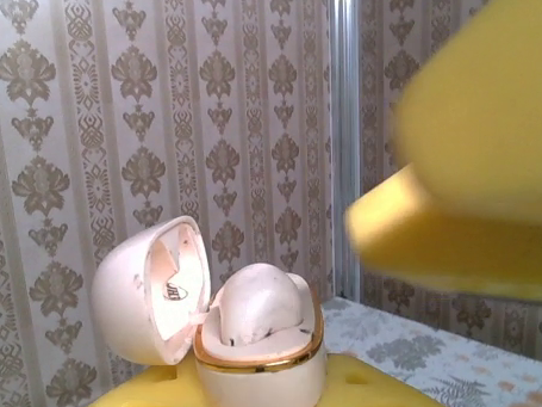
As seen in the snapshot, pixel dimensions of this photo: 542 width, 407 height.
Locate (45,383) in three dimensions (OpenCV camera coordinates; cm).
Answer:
(-29.6, 23.6, 59.1)

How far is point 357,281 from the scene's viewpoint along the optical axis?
3.187ft

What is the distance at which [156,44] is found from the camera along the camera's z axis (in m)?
0.65

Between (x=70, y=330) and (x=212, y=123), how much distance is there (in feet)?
1.20

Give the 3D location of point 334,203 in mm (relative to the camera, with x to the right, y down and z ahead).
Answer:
(128, 0, 953)

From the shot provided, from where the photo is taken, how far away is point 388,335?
0.76 metres

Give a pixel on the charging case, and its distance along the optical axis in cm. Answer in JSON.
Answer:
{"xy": [256, 404], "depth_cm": 6.8}

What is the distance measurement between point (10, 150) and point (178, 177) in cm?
23.5

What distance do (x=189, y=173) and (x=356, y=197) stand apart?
0.37 metres

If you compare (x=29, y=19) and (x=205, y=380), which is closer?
(x=205, y=380)

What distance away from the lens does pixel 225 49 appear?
0.73 meters

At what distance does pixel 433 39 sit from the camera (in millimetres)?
782

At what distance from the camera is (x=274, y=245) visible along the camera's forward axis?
2.804 feet

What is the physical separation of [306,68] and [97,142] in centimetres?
42.1

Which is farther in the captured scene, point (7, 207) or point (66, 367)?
point (66, 367)

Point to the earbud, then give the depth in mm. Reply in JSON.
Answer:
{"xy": [259, 306], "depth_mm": 75}

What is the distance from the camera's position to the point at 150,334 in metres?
0.07

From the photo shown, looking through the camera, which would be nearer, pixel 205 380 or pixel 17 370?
pixel 205 380

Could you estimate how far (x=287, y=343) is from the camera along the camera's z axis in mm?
72
